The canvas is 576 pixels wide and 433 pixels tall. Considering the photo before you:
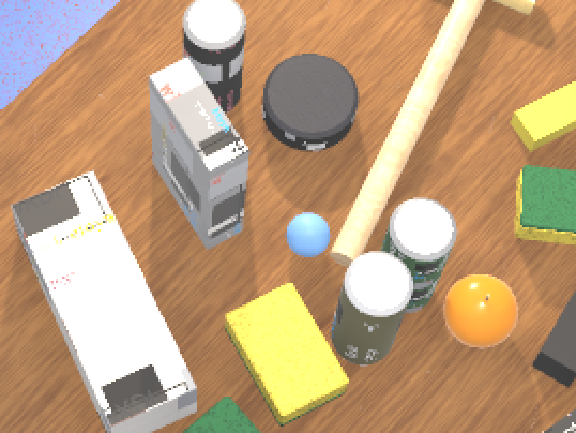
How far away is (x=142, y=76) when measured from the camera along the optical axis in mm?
1426

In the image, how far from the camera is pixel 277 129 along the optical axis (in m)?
1.39

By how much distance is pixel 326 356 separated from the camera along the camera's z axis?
4.262ft

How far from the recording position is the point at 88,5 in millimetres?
2209

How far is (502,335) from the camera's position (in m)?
1.31

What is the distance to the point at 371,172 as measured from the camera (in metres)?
1.38

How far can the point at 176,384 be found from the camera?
124.4cm

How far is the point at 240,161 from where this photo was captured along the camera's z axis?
1228 mm
